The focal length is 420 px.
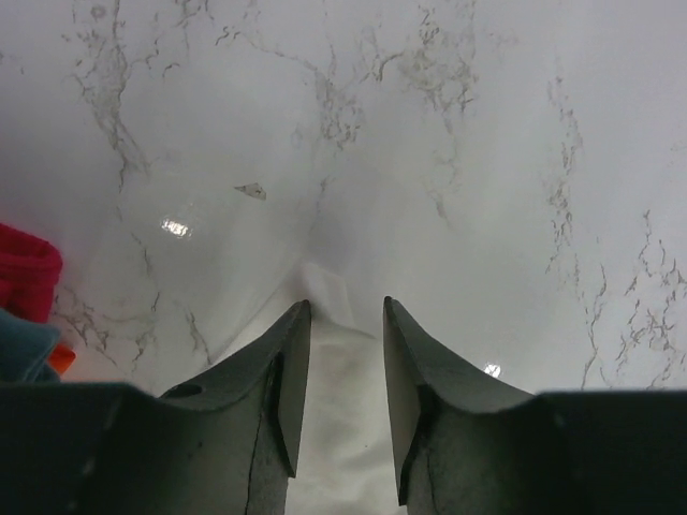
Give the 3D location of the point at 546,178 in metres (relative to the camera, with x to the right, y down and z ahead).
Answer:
(0.086, -0.035, 0.182)

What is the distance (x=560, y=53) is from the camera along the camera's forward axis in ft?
0.572

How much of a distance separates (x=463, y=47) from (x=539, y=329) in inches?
5.00

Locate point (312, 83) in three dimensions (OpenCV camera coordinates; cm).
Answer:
(-1.4, -6.6, 15.8)

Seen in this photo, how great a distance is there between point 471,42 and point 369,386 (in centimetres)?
14.8

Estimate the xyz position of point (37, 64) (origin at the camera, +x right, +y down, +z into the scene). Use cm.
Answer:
(-10.6, -6.6, 14.1)

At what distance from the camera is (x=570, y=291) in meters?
0.193

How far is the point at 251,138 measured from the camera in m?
0.157

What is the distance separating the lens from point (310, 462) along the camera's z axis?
182 mm

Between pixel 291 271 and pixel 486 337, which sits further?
pixel 486 337

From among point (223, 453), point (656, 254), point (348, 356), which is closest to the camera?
point (223, 453)

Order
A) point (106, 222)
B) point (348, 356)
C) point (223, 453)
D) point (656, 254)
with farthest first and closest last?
point (656, 254), point (348, 356), point (106, 222), point (223, 453)

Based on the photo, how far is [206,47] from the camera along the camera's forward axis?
0.491 feet

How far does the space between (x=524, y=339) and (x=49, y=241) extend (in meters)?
0.198

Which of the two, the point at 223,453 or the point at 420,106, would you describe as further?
the point at 420,106

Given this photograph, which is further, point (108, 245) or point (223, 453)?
point (108, 245)

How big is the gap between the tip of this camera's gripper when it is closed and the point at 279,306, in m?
0.033

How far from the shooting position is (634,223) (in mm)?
193

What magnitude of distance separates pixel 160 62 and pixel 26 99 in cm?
4.6

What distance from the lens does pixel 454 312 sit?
183 millimetres

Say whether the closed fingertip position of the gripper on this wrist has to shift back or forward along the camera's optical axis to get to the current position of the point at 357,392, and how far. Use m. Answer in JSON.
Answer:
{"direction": "forward", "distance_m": 0.032}

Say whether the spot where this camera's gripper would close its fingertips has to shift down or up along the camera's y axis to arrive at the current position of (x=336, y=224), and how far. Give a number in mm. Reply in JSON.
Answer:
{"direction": "up", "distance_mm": 32}

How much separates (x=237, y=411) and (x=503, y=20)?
0.179 meters

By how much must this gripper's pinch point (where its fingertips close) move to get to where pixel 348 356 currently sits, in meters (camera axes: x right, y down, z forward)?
(0.001, 0.023, 0.028)

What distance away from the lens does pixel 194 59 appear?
150 mm

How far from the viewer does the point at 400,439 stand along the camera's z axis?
0.097 m
